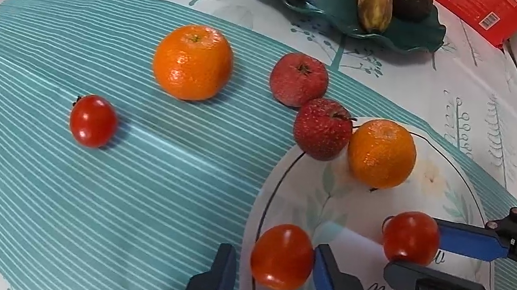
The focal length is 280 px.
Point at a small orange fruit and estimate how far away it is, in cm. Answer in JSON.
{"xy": [194, 57], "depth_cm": 12.4}
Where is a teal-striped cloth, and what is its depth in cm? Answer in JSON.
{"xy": [109, 230], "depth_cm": 11.8}
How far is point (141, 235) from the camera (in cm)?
12.1
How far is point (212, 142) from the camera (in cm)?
14.6
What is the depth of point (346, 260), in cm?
14.0
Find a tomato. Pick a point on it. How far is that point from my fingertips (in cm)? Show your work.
Where the fingertips would meet: at (270, 255), depth ≈ 13.1 cm
Tomato: at (283, 256), depth ≈ 11.3 cm
Ahead = object depth - fingertip depth = 11.3 - 13.1 = -1.8 cm
Right of the fingertips ≈ 0.6 cm
Down from the fingertips ≈ -0.4 cm
Total distance = sqrt(ahead^2 + right^2 + down^2) = sqrt((-1.8)^2 + 0.6^2 + (-0.4)^2) = 1.9 cm
